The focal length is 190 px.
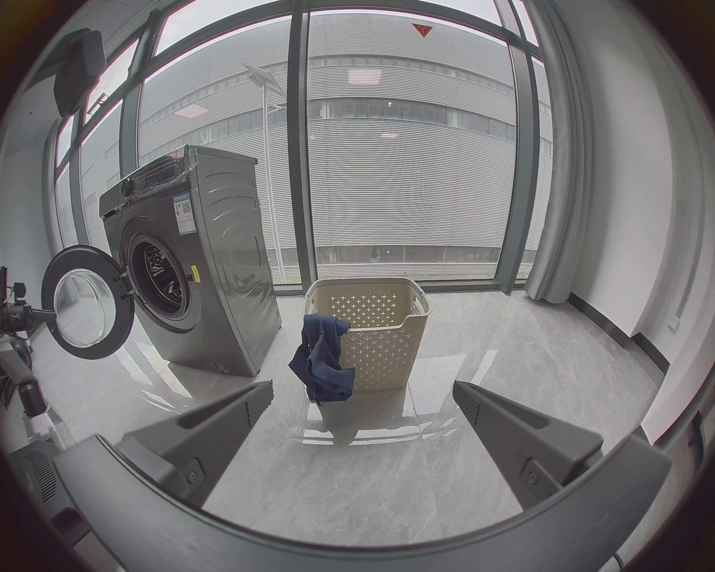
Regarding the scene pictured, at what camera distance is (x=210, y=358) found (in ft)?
2.09

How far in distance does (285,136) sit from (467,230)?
51.82 inches

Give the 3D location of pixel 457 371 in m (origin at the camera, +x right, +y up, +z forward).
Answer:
(0.415, -0.359, 0.715)

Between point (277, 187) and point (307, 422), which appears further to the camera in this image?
point (277, 187)

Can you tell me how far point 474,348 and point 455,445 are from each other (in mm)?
500

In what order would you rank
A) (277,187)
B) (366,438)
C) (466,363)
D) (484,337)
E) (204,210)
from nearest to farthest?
(204,210) → (366,438) → (466,363) → (484,337) → (277,187)

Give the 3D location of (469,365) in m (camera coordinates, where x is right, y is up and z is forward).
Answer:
(0.483, -0.350, 0.736)

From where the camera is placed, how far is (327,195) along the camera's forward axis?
3.628ft

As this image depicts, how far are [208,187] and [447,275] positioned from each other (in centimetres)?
146.7

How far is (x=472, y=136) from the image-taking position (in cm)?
93.0

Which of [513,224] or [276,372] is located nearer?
[276,372]

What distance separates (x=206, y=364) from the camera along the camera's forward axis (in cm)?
65.5

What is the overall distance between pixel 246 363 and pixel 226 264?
374 millimetres

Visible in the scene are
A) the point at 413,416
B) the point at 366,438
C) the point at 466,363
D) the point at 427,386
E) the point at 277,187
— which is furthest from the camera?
the point at 277,187

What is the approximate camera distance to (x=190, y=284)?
0.49 meters

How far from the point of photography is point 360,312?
77.5cm

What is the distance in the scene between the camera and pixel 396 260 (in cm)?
131.3

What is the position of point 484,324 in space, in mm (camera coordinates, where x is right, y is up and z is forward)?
(726, -222, 983)

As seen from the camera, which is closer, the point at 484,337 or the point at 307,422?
the point at 307,422

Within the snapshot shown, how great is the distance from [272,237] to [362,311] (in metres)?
0.82

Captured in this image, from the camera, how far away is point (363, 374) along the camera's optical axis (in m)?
0.61

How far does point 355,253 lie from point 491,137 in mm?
1230

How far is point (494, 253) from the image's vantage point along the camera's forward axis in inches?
51.40
